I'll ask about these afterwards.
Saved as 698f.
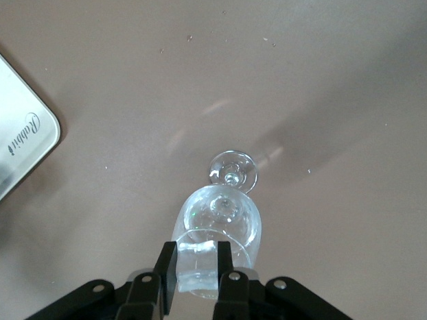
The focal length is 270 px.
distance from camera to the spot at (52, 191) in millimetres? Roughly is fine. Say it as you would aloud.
four hundred forty-nine millimetres
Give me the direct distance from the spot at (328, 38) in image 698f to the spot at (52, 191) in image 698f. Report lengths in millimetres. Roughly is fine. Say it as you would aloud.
four hundred seventy-six millimetres
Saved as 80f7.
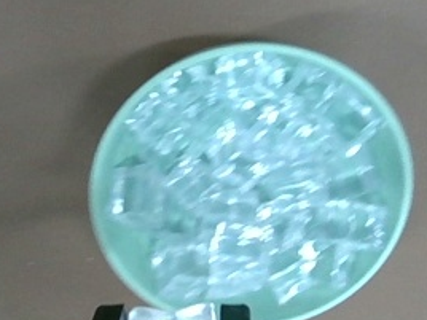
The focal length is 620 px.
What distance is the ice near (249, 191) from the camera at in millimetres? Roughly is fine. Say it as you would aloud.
two hundred seventy-one millimetres
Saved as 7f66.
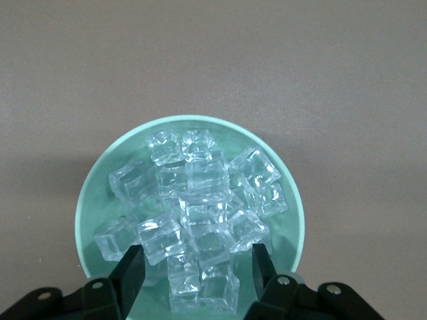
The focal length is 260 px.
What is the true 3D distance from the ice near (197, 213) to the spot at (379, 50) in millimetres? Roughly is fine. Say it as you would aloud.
one hundred eighty-seven millimetres
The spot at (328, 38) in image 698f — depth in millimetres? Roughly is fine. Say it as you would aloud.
three hundred twelve millimetres
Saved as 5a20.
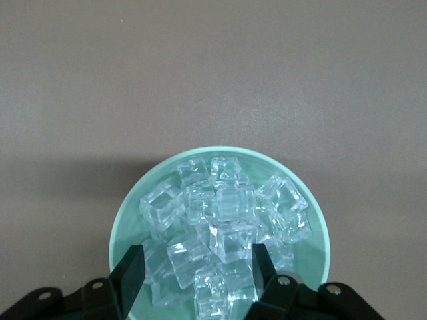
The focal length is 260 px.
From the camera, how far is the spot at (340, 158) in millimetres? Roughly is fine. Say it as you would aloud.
two hundred nine millimetres
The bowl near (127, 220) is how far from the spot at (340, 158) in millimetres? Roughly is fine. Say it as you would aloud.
one hundred sixty-nine millimetres
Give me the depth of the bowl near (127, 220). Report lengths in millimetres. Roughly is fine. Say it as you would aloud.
one hundred sixty-one millimetres
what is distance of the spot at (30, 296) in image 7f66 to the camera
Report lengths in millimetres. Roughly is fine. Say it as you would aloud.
one hundred one millimetres
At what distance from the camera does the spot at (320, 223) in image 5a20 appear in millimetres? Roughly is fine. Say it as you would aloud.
one hundred fifty-four millimetres
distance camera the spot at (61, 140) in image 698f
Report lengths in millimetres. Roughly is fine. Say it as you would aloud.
four hundred seventeen millimetres
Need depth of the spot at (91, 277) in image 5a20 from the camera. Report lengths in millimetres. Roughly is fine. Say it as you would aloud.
two hundred eleven millimetres
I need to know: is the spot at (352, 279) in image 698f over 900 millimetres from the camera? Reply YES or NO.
NO
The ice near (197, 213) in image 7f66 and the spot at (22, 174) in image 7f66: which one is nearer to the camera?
the ice near (197, 213) in image 7f66
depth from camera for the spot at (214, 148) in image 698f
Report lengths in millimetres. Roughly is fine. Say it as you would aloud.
three hundred seventy-six millimetres
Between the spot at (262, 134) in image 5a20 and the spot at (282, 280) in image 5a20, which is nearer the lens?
the spot at (282, 280) in image 5a20
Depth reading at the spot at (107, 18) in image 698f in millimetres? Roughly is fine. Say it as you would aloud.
three hundred forty-nine millimetres
